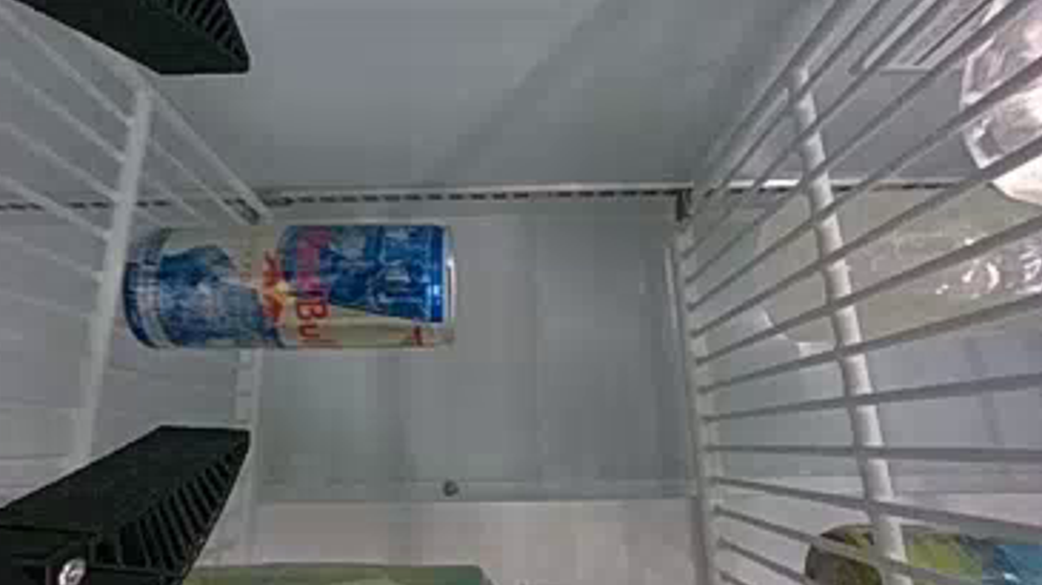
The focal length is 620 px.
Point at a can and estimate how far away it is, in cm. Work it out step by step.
Position in the image: (292, 283)
Opposite edges: (124, 286), (452, 286)
Apparent size = 452 - 124 = 328 px
True size ≈ 13.2 cm
Distance from the camera = focal length · true size / apparent size = 620 · 13.2 / 328 = 25.0 cm
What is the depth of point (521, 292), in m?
0.417
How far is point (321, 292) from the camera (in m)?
0.245
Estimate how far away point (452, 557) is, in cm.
36.0
